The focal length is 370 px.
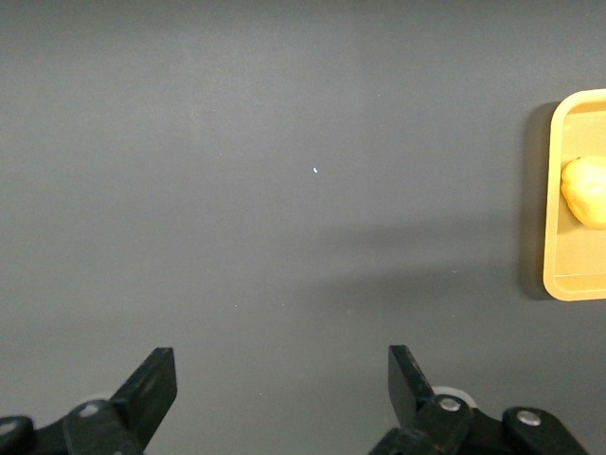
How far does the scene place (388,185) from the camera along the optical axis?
0.475 m

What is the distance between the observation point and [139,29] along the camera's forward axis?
1.446 feet

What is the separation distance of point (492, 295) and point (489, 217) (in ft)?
0.361

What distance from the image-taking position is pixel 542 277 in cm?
49.6

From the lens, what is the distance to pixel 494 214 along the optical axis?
48.1 centimetres

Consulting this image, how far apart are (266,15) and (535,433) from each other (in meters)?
0.474

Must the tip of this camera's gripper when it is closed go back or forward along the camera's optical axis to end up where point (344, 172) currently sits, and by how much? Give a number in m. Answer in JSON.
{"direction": "forward", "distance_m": 0.308}

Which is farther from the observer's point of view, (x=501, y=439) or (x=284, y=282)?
(x=284, y=282)

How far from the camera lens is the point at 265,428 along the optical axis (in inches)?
21.88

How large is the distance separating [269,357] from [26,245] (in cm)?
37.0

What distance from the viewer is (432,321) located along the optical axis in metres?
0.514

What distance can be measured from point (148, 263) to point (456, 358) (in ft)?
1.498

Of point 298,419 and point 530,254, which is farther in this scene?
point 298,419

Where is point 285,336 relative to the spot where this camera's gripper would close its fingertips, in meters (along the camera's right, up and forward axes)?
(-0.019, -0.088, 0.358)

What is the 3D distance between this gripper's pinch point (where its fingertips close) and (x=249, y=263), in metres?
0.343

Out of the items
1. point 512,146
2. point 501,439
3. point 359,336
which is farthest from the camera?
point 359,336

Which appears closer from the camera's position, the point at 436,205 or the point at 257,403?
the point at 436,205

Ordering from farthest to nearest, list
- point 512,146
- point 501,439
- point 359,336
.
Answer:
point 359,336, point 512,146, point 501,439

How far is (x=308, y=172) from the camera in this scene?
47.3 centimetres

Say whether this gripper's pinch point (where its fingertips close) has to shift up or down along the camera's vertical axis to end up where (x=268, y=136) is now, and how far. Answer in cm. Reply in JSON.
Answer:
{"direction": "up", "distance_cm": 18.3}

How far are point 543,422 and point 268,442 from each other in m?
0.554

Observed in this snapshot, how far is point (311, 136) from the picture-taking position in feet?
1.522

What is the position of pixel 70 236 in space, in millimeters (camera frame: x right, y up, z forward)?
(-321, -7, 497)

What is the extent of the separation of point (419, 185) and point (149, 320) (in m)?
0.418

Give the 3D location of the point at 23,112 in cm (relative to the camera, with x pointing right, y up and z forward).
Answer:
(-36.0, 15.2, 46.3)

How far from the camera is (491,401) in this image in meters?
0.538

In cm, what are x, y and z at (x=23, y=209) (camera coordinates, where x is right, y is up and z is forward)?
(-38.1, 3.0, 49.0)
